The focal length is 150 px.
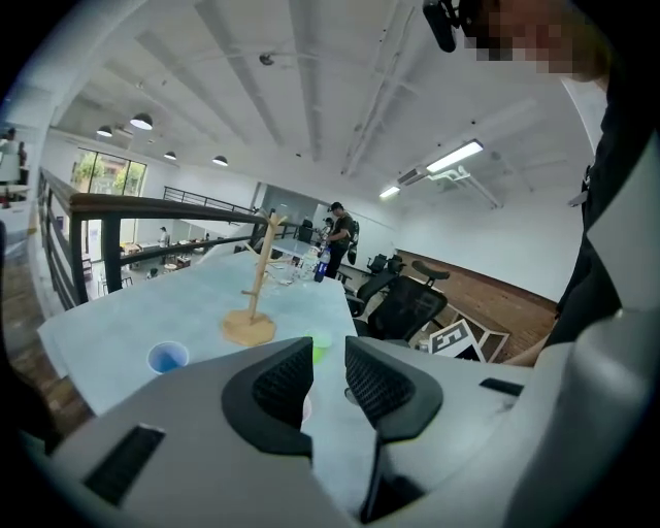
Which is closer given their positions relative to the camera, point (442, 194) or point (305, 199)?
point (442, 194)

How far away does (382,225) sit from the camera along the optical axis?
5749mm

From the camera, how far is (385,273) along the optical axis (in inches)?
74.21

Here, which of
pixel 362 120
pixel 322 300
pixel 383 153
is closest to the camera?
pixel 322 300

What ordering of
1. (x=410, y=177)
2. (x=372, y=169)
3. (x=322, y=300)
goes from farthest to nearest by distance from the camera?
(x=372, y=169) > (x=410, y=177) > (x=322, y=300)

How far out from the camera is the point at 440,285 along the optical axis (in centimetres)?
344.2

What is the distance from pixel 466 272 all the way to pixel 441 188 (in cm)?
223.5

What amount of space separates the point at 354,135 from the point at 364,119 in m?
0.679

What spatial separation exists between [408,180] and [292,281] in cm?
368.6

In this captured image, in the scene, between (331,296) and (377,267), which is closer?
(331,296)

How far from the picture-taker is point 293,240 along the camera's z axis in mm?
2911

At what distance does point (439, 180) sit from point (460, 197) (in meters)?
0.800

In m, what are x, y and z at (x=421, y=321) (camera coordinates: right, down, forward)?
(0.721, 0.475, 1.065)

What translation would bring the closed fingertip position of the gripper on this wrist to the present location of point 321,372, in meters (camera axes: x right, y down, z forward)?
(-0.026, 0.247, 0.254)

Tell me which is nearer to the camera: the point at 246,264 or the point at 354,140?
the point at 246,264

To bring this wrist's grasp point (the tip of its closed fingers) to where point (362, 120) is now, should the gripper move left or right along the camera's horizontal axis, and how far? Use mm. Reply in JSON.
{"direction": "right", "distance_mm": 692}

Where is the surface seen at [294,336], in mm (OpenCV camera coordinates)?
(-108, 247, 468)

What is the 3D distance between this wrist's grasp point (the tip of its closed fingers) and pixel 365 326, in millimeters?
1416

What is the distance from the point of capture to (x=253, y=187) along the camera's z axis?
532.4 centimetres

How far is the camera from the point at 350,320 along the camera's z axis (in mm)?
704

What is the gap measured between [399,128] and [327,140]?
7.517 feet

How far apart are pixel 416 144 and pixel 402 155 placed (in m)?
0.597

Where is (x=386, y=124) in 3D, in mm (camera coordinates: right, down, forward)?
(1187, -2781, 2496)

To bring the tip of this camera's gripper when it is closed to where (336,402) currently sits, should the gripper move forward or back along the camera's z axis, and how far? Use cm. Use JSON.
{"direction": "forward", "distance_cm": 17.8}

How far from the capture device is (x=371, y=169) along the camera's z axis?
4.644 metres

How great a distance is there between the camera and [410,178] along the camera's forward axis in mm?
3066

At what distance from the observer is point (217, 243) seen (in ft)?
3.416
